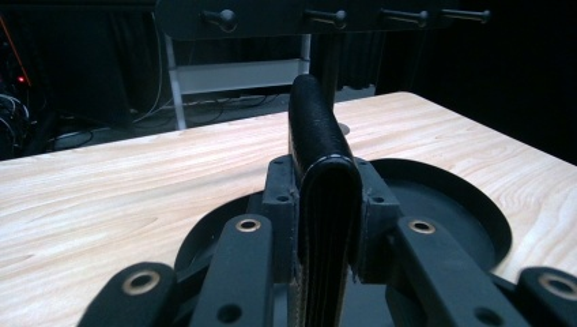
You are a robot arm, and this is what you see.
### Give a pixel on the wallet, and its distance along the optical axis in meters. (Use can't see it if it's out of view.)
x=320, y=156, 0.08 m

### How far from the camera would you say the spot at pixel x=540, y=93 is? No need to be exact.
About 0.91 m

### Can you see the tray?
Yes

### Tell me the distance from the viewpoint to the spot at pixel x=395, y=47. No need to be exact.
About 1.42 m

